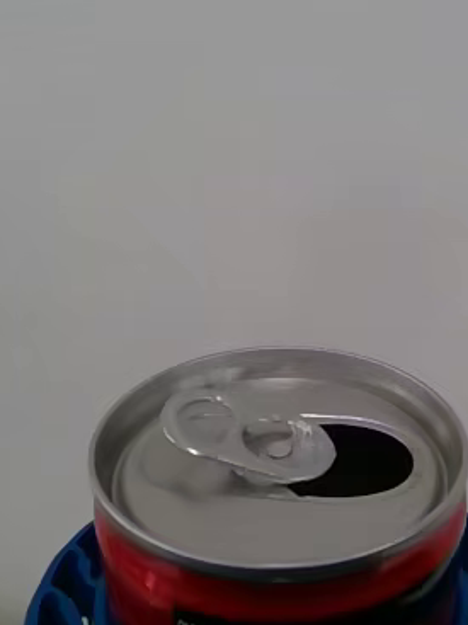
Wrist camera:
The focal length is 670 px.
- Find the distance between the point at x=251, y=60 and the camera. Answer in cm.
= 18.7
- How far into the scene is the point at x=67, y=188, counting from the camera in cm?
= 21.6
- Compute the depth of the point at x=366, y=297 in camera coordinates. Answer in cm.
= 20.6
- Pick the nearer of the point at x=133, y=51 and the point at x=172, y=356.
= point at x=133, y=51
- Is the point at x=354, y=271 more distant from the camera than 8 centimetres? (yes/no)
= yes
